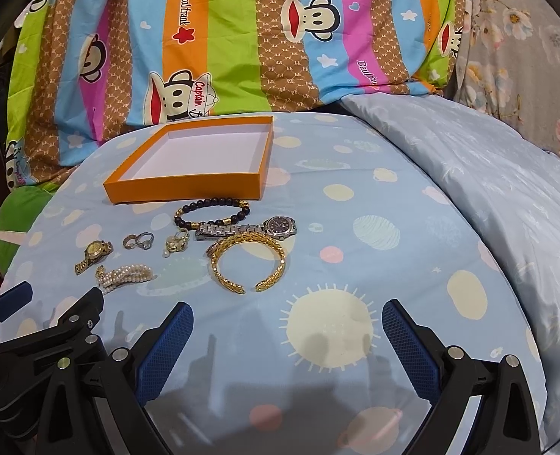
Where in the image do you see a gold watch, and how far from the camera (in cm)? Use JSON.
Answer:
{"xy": [93, 254], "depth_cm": 18.1}

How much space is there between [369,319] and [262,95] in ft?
2.004

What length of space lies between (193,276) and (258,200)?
11.0cm

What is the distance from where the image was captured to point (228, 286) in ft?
0.553

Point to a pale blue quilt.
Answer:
(495, 197)

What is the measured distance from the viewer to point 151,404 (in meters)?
0.103

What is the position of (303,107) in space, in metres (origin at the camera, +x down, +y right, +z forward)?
(-0.318, 0.058, 0.561)

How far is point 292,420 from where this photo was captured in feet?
0.340

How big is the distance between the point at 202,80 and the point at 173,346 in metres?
0.661

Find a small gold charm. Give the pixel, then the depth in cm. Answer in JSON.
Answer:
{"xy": [177, 242], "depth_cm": 20.6}

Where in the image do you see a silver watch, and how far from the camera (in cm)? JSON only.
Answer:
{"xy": [249, 229], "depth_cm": 21.3}

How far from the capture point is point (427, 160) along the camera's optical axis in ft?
0.967

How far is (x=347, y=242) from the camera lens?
20.5 cm

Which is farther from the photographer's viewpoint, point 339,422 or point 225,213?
point 225,213

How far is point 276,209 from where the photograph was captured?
239 millimetres

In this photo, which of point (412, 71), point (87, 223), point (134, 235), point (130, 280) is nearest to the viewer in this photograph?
point (130, 280)

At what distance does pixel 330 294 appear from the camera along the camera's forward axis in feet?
0.550

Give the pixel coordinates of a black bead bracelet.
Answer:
(211, 212)

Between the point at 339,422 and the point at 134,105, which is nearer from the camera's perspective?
the point at 339,422

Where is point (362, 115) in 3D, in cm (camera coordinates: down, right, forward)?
(-25.3, 18.2, 46.1)

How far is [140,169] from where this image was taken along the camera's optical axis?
31.4cm

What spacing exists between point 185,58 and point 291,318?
69.5 centimetres

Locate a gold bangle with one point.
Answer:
(249, 265)
